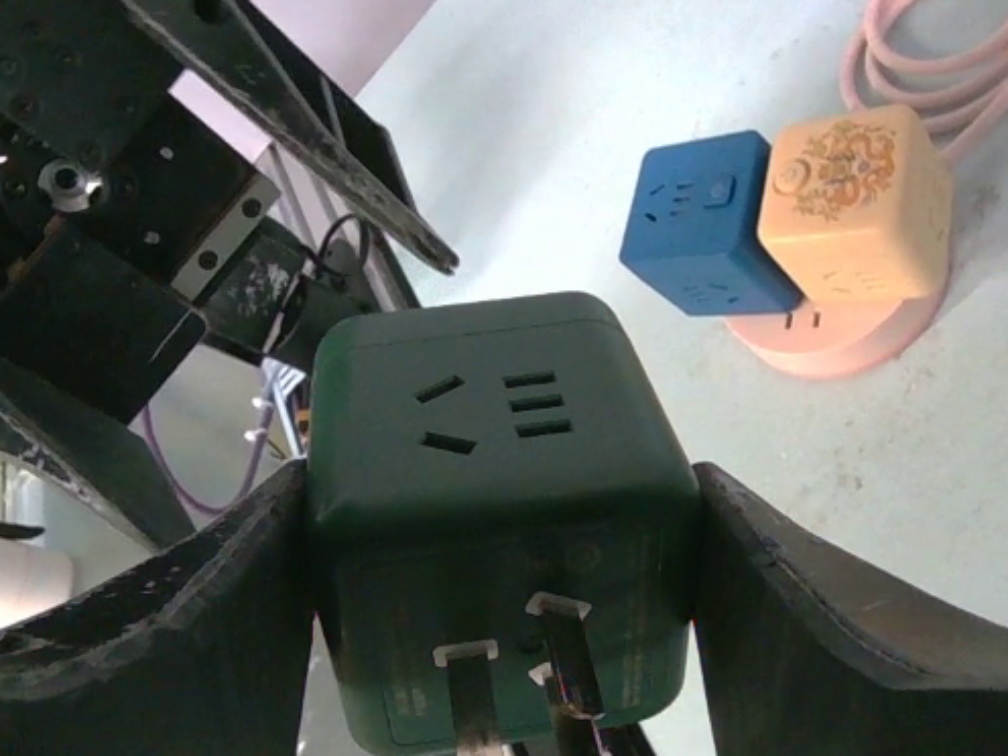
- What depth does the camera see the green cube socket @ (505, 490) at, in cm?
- roughly 12 cm
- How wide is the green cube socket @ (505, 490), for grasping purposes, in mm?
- roughly 53 mm
